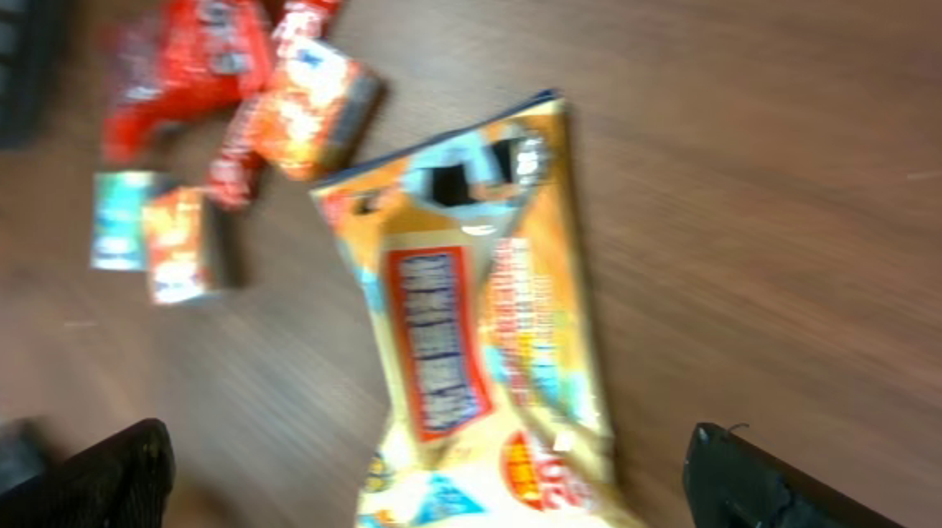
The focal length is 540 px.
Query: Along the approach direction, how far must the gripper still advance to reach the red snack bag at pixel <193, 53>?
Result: 0.293 m
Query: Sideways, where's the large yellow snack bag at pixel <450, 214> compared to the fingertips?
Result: 0.010 m right
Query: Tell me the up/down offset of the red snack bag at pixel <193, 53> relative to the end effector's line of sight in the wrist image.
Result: 0.046 m up
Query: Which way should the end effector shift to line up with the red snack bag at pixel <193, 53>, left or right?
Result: Left
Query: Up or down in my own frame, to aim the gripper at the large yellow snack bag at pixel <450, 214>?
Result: Down
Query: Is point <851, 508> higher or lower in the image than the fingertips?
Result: Lower
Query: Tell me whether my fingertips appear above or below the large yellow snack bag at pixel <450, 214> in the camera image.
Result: Below
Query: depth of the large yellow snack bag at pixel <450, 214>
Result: 0.261 m
